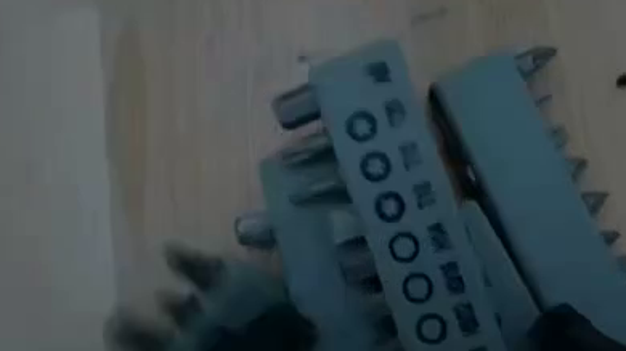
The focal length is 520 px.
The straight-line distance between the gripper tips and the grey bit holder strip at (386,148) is 4 centimeters.
